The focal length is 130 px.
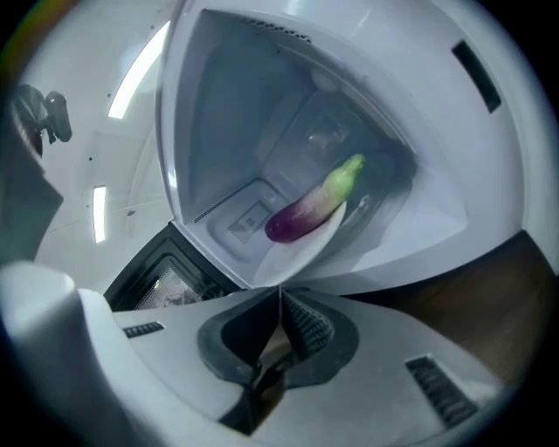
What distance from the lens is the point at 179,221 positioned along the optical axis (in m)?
0.21

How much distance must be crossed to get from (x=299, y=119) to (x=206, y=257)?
0.34m

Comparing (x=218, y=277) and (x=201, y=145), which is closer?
(x=201, y=145)

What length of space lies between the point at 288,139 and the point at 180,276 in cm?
37.6

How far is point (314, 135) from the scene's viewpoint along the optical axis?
0.860ft

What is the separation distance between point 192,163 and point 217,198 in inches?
5.48

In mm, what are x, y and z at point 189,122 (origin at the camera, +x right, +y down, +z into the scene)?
(-79, -86, 84)

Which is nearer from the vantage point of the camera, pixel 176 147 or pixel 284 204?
pixel 176 147

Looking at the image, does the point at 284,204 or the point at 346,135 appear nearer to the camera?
the point at 346,135

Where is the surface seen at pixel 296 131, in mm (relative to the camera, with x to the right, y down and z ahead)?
(35, -209, 268)

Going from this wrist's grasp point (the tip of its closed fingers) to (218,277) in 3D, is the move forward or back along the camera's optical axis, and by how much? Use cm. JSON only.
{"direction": "forward", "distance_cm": 11.8}

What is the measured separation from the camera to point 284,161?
0.34 meters

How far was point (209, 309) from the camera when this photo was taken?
0.06 meters

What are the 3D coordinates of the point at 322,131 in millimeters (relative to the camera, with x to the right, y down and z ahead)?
(91, -199, 249)

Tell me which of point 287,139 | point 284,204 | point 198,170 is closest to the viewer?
point 198,170

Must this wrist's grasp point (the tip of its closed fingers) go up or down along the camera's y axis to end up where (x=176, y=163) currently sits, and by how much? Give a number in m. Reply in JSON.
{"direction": "up", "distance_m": 0.113}

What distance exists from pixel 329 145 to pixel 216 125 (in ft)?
0.80

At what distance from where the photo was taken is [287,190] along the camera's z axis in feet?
1.28

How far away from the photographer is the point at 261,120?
188 millimetres

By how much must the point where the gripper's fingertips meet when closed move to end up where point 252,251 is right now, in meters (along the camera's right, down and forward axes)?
(-0.056, 0.011, 0.179)

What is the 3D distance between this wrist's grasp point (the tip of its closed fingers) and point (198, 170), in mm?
163

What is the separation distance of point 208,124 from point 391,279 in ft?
0.67

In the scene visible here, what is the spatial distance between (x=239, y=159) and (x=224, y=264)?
20.0 centimetres

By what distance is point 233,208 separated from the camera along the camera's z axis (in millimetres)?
305

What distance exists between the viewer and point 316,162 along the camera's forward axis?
308mm

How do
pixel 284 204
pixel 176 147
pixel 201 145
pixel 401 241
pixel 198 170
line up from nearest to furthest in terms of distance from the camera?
pixel 401 241 → pixel 176 147 → pixel 201 145 → pixel 198 170 → pixel 284 204

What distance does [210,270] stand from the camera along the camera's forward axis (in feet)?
0.73
